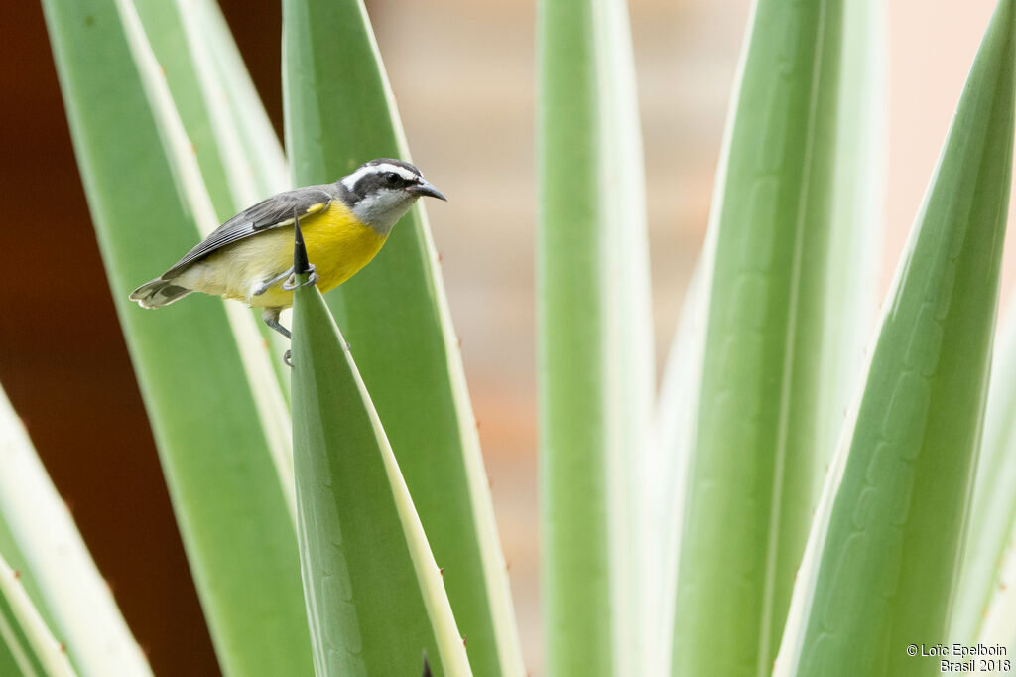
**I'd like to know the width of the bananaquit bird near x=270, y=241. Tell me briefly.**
Somewhere near 35 millimeters.

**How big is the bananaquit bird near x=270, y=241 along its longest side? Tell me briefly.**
Probably 103 millimeters.

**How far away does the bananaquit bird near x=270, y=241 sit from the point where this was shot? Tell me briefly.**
I'd estimate 477 millimeters.

